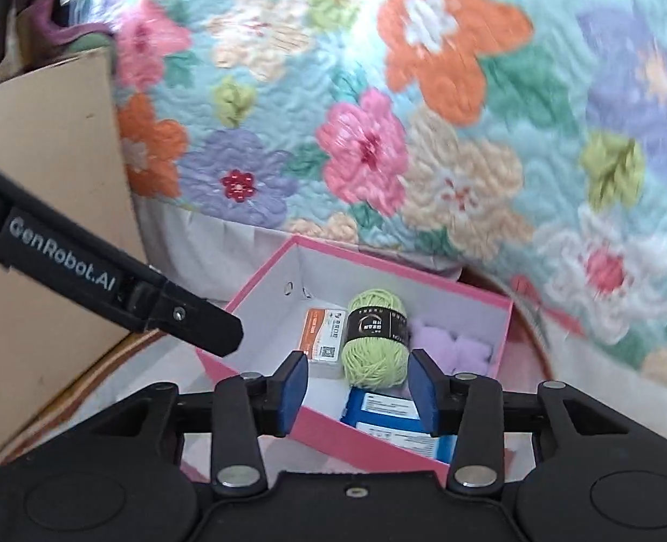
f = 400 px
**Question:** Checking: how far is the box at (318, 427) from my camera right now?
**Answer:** roughly 13.9 inches

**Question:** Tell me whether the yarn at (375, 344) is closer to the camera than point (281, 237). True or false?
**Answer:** true

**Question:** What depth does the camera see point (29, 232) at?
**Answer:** roughly 3.1 inches

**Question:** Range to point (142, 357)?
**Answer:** roughly 19.9 inches

